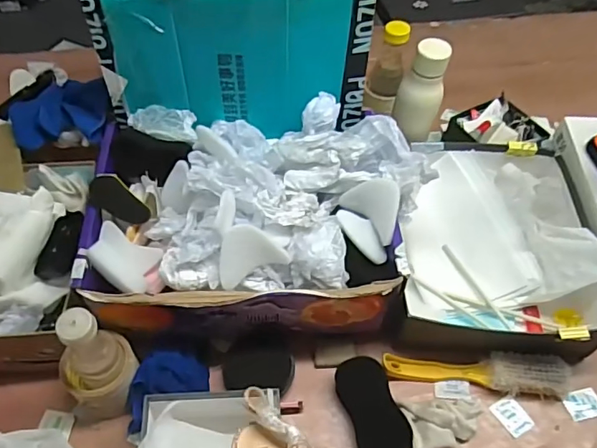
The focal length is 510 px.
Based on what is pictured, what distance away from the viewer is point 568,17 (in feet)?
3.95

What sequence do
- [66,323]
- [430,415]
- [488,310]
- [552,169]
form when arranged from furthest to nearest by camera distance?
[552,169], [488,310], [430,415], [66,323]

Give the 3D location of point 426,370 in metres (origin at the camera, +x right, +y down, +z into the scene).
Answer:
(0.168, 0.195, 0.686)

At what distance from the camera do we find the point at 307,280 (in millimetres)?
619

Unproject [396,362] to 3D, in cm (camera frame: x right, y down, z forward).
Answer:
(12.8, 18.3, 68.2)

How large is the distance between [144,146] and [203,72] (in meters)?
0.15

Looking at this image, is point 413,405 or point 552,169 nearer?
point 413,405

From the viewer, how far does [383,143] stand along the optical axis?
68.2 cm

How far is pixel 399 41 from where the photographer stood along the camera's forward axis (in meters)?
0.85

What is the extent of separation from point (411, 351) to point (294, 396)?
0.580 feet

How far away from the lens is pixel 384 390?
0.64 metres

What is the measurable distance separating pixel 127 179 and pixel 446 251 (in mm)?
491

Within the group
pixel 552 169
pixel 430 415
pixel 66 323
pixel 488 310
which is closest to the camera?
pixel 66 323

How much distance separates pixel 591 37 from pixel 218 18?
32.94 inches

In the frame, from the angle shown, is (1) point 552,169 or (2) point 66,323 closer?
(2) point 66,323

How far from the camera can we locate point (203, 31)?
25.84 inches

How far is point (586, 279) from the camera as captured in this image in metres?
0.68

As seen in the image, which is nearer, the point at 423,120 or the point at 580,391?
the point at 580,391

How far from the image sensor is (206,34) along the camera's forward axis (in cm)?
66.0

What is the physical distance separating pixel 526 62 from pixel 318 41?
0.59 m

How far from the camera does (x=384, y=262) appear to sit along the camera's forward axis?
25.17 inches

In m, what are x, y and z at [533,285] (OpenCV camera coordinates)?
(0.319, 0.085, 0.729)

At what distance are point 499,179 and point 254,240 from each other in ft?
1.33
